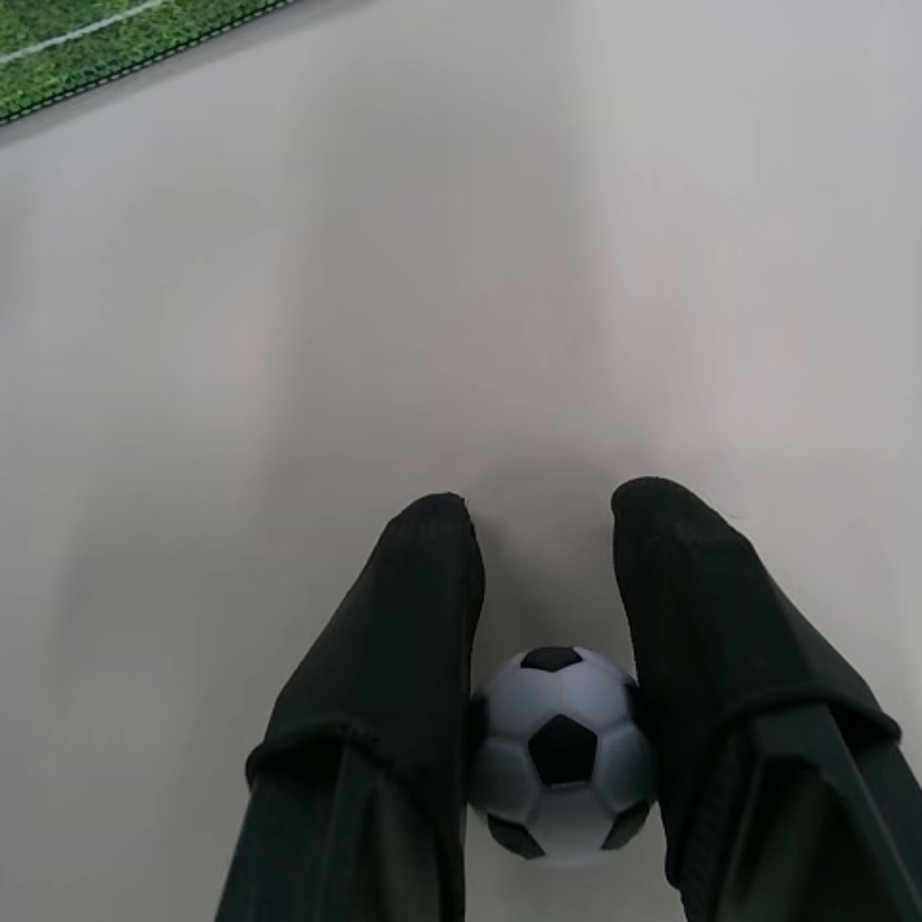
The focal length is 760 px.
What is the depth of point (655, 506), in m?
0.085
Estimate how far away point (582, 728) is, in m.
0.073
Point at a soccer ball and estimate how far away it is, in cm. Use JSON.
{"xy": [561, 750], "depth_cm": 7.2}
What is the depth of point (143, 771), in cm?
9.0
